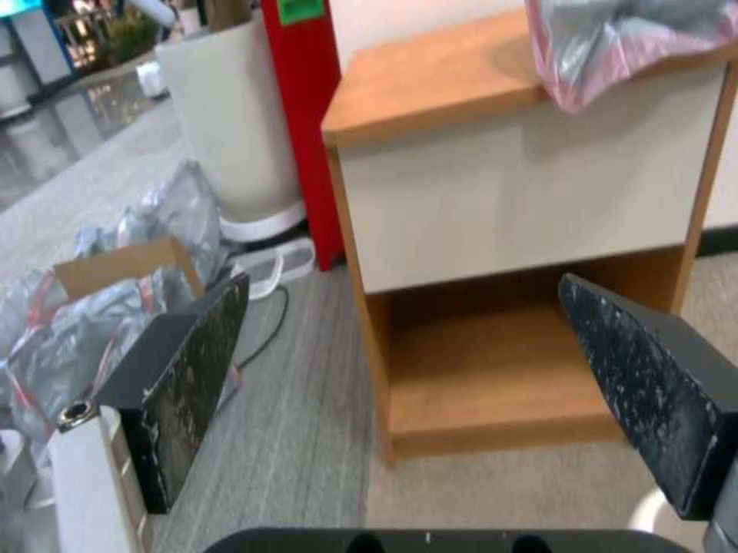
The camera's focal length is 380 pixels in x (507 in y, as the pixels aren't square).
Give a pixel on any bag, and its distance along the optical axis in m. 615,46, 0.30 meters
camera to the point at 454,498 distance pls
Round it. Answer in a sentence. From the viewpoint of this photo, the point at 454,498 is 0.57 meters away.
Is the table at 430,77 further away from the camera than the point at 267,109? no
